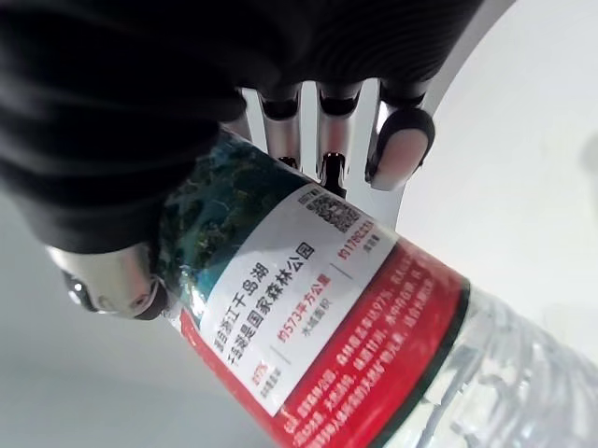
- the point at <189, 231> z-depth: 3.0 inches
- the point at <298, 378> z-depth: 2.4 inches
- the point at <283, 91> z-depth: 4.8 inches
